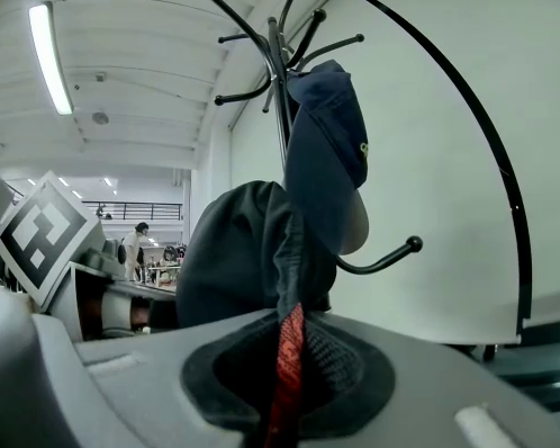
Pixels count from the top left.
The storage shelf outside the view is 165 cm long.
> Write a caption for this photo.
A gripper's view of a dark bag and a navy cap by a black coat rack in a white-walled workspace.
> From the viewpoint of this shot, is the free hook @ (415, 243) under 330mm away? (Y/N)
Y
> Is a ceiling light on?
Yes, it's on.
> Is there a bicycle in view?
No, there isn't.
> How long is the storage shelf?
The storage shelf is 165 cm long.
